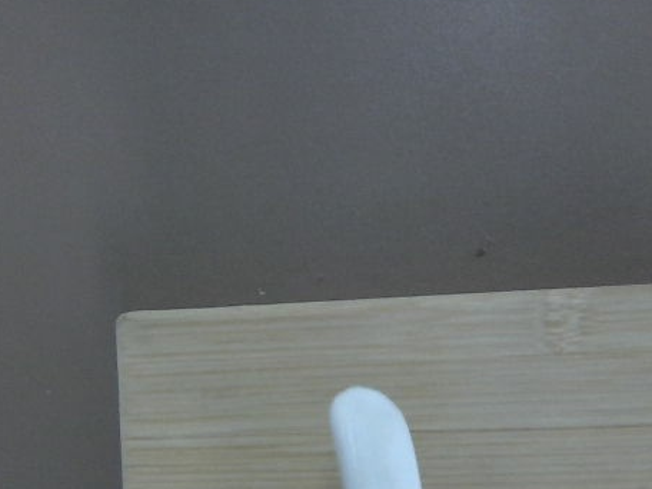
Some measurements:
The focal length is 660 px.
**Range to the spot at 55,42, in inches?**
9.7 in

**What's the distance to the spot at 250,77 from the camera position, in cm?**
23.8 cm

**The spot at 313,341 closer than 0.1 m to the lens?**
No

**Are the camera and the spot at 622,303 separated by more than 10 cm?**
Yes

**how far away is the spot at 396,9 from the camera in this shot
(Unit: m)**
0.233 m

